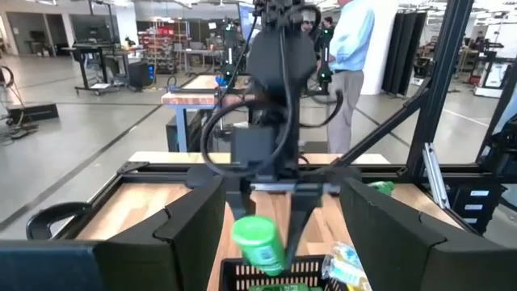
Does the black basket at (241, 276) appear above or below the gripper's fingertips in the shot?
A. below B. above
A

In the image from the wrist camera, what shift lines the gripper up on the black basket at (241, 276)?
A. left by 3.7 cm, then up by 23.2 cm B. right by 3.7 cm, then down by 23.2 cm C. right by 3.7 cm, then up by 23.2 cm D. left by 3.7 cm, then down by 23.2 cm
D

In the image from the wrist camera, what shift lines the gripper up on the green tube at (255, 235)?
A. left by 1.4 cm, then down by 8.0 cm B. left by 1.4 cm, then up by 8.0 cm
A

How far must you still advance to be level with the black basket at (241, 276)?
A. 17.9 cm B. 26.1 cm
A

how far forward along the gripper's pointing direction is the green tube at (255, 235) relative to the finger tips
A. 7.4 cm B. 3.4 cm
A

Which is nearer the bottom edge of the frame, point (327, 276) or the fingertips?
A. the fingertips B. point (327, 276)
B

